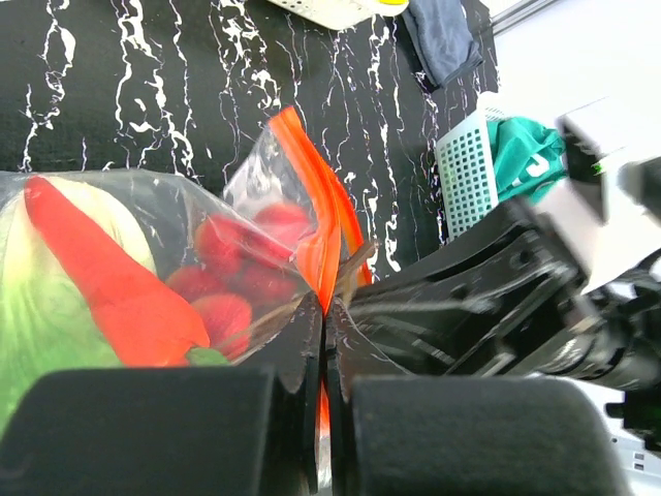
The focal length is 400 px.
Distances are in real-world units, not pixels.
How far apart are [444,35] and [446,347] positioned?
23.55 inches

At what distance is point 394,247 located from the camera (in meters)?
0.538

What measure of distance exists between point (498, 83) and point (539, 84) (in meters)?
0.086

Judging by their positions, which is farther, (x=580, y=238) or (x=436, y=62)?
(x=436, y=62)

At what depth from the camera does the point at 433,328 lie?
0.208 m

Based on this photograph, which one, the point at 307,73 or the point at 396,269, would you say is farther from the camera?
the point at 396,269

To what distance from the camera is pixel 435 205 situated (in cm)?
61.4

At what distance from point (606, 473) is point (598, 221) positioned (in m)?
0.180

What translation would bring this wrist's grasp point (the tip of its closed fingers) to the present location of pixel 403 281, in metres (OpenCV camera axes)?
(0.040, -0.003, 0.065)

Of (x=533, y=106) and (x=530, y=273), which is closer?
(x=530, y=273)

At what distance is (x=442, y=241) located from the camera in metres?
0.613

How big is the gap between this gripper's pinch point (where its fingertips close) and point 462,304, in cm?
7.5

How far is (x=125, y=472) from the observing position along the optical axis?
0.029 m

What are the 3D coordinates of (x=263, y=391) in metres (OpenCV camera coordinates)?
(-0.006, 0.012, 0.035)

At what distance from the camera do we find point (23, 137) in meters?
0.288

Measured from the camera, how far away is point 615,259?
0.564ft

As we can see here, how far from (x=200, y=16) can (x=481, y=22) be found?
0.640 meters

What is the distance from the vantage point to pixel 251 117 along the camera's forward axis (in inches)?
16.43

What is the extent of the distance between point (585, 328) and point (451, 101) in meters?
0.601

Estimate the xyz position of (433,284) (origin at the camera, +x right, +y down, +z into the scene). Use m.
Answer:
(0.052, 0.017, 0.207)

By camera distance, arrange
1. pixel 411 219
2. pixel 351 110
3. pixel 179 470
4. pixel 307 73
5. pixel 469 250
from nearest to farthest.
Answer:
pixel 179 470 → pixel 469 250 → pixel 307 73 → pixel 351 110 → pixel 411 219

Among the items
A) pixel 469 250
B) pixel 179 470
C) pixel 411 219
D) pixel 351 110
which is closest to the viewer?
pixel 179 470

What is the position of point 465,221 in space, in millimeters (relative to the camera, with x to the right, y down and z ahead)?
(191, -43, 576)

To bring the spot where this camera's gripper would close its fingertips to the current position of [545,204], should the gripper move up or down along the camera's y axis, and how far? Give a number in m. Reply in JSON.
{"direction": "up", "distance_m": 0.044}

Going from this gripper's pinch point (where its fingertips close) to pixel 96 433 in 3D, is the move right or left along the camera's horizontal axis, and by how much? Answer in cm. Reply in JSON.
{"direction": "left", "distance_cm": 1.6}

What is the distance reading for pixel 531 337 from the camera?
0.188 meters
